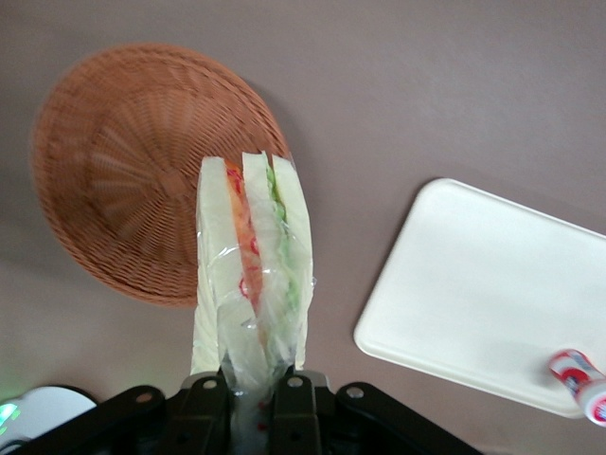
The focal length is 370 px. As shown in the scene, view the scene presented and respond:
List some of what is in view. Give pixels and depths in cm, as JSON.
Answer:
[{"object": "wrapped triangular white-bread sandwich", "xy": [252, 269], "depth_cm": 15.4}]

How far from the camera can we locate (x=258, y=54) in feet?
1.33

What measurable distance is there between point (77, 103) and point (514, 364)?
65.4cm

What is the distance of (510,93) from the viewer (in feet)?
1.35

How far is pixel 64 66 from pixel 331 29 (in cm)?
30.7

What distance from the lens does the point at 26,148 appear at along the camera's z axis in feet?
1.48

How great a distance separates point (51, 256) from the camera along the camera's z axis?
0.50 metres

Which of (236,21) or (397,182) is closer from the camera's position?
(236,21)

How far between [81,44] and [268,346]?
0.44 m

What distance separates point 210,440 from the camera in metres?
0.09

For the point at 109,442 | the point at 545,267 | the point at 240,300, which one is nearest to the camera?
the point at 109,442

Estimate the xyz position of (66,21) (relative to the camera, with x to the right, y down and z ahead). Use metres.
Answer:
(-0.263, -0.232, 0.403)

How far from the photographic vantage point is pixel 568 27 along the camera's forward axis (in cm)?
38.8

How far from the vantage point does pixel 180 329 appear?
0.53m

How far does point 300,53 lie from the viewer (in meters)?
0.41

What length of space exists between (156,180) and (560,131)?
1.572ft

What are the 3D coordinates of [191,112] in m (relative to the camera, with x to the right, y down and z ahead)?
(-0.130, -0.136, 0.417)

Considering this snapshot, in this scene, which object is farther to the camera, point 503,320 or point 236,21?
point 503,320
